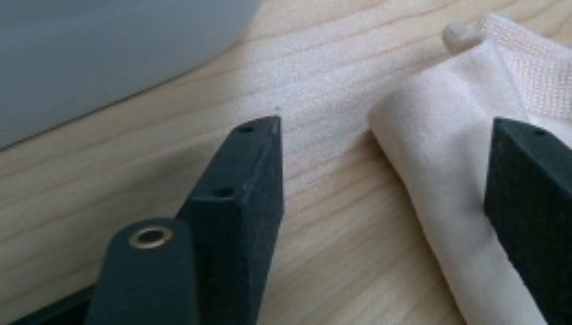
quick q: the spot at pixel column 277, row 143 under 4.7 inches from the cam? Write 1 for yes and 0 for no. 1
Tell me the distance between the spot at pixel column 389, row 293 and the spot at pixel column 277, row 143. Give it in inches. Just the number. 2.1
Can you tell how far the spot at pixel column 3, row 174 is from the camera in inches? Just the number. 4.3
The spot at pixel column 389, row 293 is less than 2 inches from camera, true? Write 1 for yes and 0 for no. 0
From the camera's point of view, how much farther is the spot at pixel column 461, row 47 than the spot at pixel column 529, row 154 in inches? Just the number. 1.8
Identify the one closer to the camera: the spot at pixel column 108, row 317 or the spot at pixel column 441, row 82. spot at pixel column 108, row 317
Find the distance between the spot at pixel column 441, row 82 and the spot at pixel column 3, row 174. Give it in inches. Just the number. 3.9
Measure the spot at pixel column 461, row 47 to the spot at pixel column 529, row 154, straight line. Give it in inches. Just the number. 2.2
